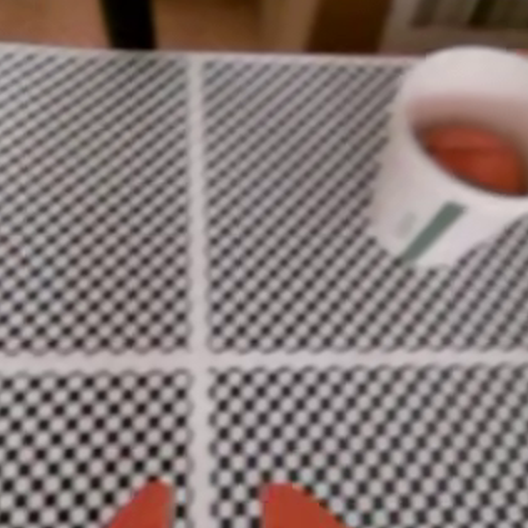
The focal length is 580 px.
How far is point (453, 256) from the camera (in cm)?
32.1
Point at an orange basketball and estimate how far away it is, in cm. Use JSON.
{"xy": [475, 154], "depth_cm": 31.4}
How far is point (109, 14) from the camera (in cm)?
37.3
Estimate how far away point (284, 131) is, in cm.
37.0
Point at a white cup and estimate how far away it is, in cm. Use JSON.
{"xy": [430, 216], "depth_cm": 28.7}
